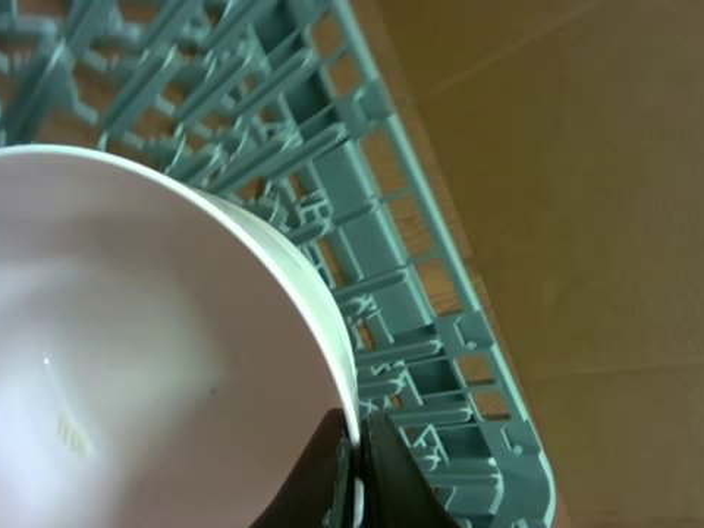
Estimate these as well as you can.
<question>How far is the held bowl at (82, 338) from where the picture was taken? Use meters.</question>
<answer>0.141m</answer>
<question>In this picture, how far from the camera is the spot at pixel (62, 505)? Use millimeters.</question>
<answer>131mm</answer>
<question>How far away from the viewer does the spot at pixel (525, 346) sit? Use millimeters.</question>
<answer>584mm</answer>
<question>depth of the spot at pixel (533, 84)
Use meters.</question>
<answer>0.510m</answer>
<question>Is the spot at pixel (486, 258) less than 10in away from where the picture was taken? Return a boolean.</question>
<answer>false</answer>
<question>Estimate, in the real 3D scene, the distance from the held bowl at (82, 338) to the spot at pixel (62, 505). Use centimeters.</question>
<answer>4.6cm</answer>
